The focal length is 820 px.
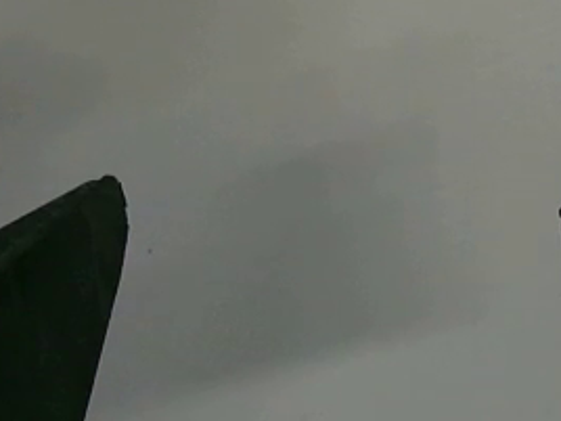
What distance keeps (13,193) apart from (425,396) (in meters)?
0.141

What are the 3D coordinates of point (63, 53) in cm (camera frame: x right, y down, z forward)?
(-6.1, -4.5, 23.7)

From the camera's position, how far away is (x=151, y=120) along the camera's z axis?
241mm

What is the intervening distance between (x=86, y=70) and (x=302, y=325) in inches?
3.94

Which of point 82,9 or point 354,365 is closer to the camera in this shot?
point 82,9

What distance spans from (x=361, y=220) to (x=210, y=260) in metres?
0.047

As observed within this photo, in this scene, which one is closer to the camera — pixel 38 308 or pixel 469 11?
pixel 38 308

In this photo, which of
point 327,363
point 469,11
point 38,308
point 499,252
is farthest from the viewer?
point 327,363

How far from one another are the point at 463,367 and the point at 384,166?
7.1cm

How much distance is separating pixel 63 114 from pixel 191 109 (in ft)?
0.122

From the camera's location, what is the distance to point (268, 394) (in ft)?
0.889

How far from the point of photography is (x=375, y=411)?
10.60 inches

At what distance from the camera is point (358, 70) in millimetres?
228

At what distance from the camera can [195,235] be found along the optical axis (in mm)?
253

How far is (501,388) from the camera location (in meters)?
0.261

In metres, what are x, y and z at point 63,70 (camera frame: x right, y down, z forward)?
(-0.061, -0.040, 0.238)

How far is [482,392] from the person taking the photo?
0.861ft

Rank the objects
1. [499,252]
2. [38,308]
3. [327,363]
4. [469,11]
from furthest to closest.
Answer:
[327,363]
[499,252]
[469,11]
[38,308]

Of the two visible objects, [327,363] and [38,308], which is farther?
[327,363]

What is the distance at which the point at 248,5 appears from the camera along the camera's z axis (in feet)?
0.738

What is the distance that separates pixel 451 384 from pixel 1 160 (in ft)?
0.500

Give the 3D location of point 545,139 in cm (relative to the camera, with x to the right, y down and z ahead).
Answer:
(7.6, -2.0, 22.9)

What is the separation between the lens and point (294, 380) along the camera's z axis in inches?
10.56
